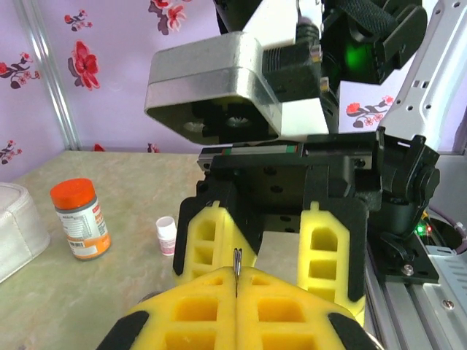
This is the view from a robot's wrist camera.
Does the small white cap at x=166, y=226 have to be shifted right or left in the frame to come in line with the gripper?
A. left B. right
B
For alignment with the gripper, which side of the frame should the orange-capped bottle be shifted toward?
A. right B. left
A
